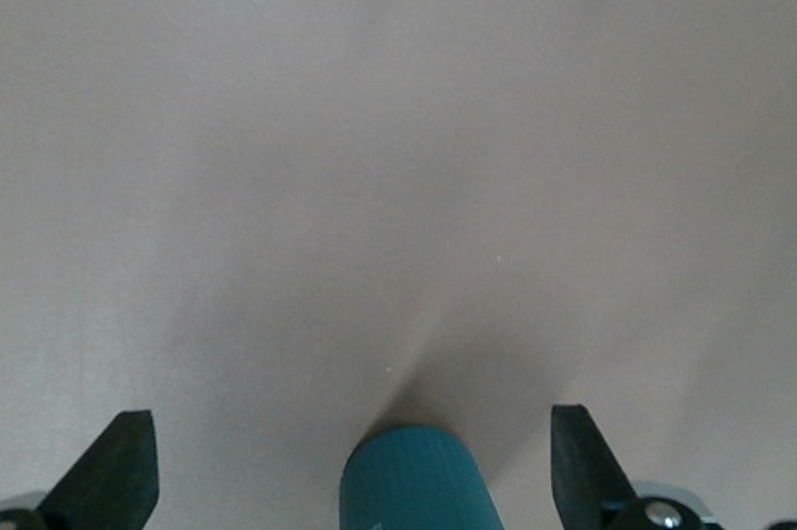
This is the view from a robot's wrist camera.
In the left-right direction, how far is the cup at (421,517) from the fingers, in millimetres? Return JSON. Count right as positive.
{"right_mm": 22}
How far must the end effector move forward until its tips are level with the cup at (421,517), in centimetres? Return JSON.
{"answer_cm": 11.4}
